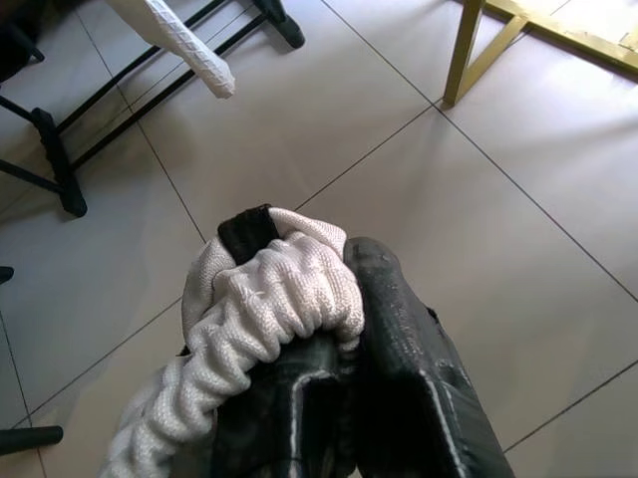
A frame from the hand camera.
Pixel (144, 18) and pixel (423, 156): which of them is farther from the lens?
Pixel (423, 156), it's more distant.
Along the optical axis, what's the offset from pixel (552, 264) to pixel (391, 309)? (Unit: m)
Looks like -0.663 meters.
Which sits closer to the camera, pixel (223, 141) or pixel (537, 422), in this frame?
Should be pixel (537, 422).
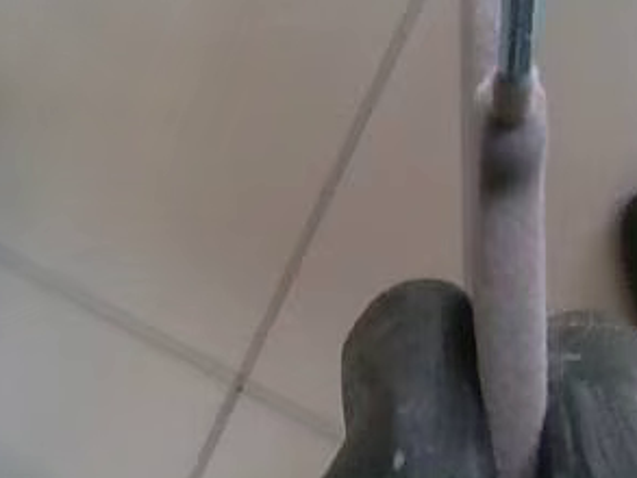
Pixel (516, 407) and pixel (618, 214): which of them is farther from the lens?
Pixel (618, 214), it's more distant.
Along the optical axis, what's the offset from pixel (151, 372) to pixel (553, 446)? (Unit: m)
Looks like -0.633 meters.
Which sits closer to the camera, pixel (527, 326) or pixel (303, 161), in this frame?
Should be pixel (527, 326).
